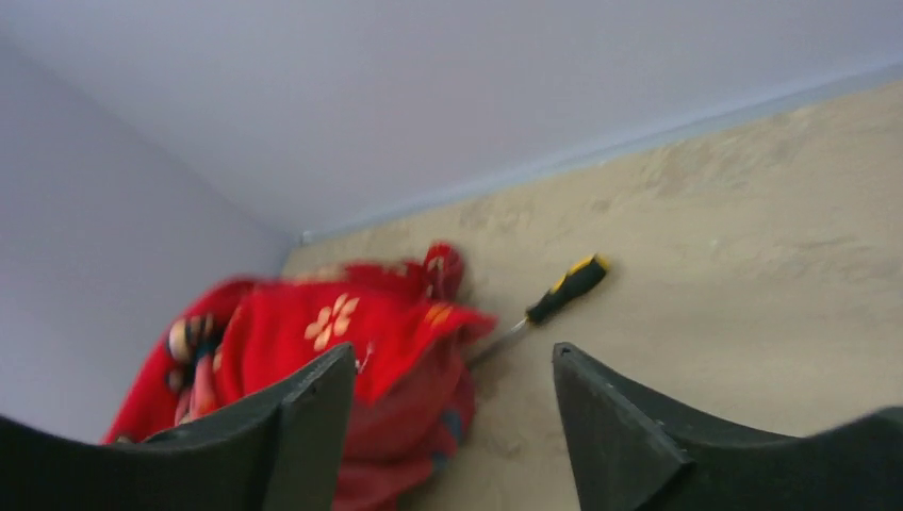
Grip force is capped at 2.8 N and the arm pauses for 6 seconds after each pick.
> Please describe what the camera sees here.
A crumpled red cloth with a flower pattern lies on a light tan surface, with a screwdriver partly tucked behind it. Plain pale walls rise behind and to the left. Two dark gripper fingers reach in from the bottom of the view.
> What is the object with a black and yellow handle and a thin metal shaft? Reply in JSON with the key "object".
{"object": "screwdriver"}
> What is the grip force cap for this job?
2.8 N
> How far would my fingertips travel in a straight line to get to the black-and-yellow-handled screwdriver at (x=564, y=289)?
It's 353 millimetres.
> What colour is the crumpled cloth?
The crumpled cloth is mostly red.
